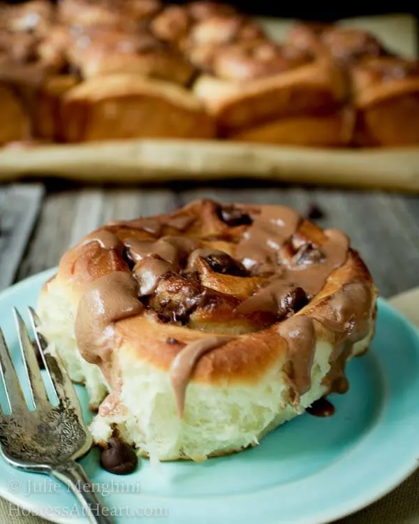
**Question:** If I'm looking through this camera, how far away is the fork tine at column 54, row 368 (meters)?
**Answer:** About 0.304 m

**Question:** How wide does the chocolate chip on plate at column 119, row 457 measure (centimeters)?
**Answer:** About 1.0 cm

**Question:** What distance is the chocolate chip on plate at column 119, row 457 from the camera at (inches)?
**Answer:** About 11.0 in

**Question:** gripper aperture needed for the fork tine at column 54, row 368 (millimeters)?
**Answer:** About 4 mm

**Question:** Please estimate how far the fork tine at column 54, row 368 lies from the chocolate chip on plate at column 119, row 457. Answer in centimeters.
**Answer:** About 3.9 cm

